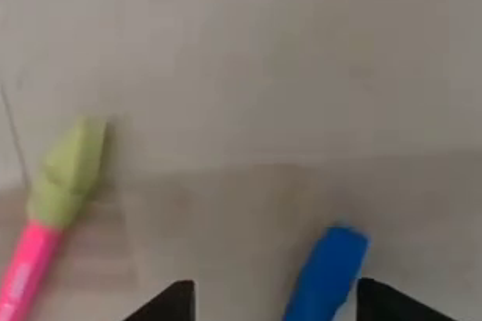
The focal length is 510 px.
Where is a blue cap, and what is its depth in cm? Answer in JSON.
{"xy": [334, 265], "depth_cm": 11.1}
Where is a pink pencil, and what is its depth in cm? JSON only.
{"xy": [64, 180], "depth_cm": 11.2}
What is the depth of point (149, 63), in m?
0.104
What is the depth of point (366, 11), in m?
0.095
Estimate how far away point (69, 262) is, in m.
0.122
